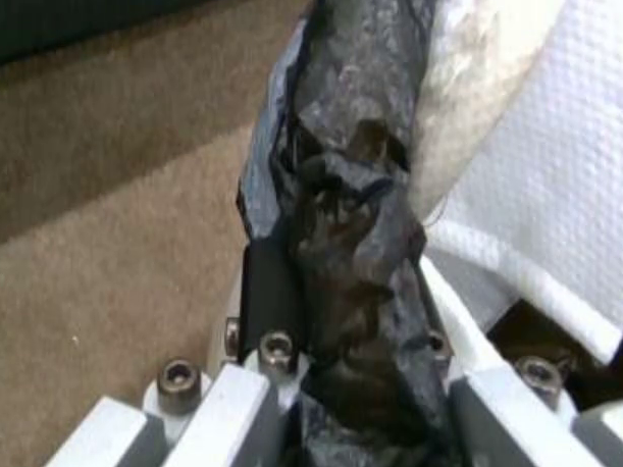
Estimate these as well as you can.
Prompt: I need the actual distance from the surface at (107,21) to the surface at (28,411), not the on-screen one. In centimetres, please.
Response: 24.1

Prompt: Which of these is closer to the viewer: the surface at (465,119) or the surface at (28,411)?
Response: surface at (465,119)

Prompt: The surface at (37,286) is how far from the camera in centimetres?
Response: 41.8

